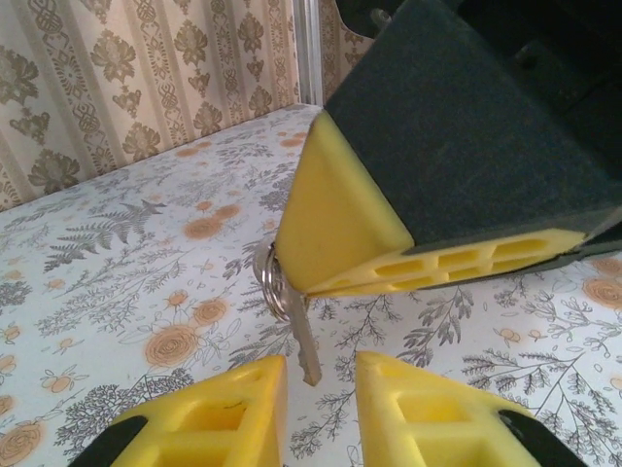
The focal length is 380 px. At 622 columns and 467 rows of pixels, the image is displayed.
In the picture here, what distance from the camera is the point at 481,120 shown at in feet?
0.212

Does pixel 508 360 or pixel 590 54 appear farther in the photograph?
pixel 508 360

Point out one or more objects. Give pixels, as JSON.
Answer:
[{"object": "ring", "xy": [269, 282]}, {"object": "silver key", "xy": [301, 341]}]

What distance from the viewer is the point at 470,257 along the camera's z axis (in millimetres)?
75

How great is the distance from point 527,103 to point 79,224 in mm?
518

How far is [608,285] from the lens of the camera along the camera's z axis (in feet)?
1.050

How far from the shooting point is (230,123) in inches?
30.50

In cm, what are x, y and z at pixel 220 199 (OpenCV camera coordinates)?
(-12.4, -4.5, 49.8)

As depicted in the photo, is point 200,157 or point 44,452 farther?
point 200,157

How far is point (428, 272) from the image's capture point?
0.274ft

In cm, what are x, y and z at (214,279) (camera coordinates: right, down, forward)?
(-9.5, 4.3, 35.9)

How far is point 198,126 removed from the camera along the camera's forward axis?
0.718 m

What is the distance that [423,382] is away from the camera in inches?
2.92

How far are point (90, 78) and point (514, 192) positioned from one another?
65.0cm

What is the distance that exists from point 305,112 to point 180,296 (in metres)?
0.583

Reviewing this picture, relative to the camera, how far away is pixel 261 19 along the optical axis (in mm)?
757
